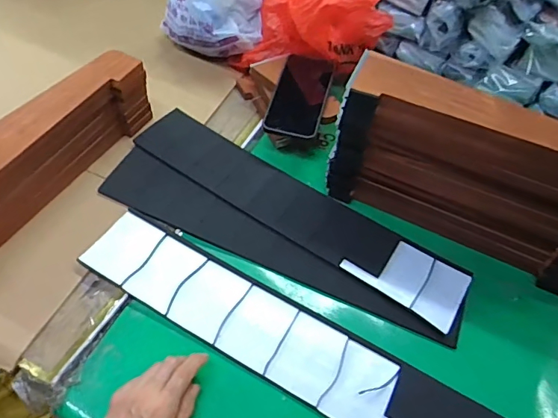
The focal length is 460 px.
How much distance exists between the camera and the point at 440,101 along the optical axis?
1.649 feet

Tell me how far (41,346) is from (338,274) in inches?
13.83

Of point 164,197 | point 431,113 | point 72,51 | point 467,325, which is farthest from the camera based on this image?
point 72,51

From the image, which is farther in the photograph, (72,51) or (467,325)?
(72,51)

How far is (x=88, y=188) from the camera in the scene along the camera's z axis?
62.2 cm

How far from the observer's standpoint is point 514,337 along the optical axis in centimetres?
55.6

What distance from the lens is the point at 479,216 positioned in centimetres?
58.9

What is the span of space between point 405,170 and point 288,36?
325mm

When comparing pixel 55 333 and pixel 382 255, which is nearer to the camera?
pixel 55 333

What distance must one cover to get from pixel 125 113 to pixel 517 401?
0.614 metres

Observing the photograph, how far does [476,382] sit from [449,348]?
4.5cm

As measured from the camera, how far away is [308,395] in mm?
494

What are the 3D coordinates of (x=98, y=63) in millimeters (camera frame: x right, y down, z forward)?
(-239, -193, 604)

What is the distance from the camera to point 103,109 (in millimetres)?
619

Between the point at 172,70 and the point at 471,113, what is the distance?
1.707ft

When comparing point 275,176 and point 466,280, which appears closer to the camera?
point 466,280

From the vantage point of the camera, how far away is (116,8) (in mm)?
874

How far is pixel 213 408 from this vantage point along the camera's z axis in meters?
0.471

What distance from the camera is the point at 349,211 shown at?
0.642 meters

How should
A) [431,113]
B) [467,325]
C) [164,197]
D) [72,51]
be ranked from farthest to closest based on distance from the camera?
1. [72,51]
2. [164,197]
3. [467,325]
4. [431,113]

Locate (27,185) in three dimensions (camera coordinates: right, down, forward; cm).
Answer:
(-30.5, -2.9, 55.1)

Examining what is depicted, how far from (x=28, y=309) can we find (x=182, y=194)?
0.750 ft

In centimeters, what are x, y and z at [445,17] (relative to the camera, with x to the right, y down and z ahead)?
(27.3, -31.5, 76.1)
